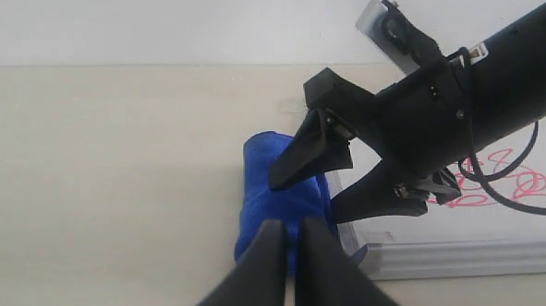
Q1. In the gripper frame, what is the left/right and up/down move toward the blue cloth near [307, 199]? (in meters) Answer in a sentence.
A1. The sideways and vertical offset from the gripper's axis to the blue cloth near [307, 199] is 0.008m to the right and 0.084m down.

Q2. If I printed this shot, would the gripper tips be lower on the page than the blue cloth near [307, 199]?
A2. Yes.

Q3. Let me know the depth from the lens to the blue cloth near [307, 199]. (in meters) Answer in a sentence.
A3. The z-distance from the camera to the blue cloth near [307, 199] is 0.348m.

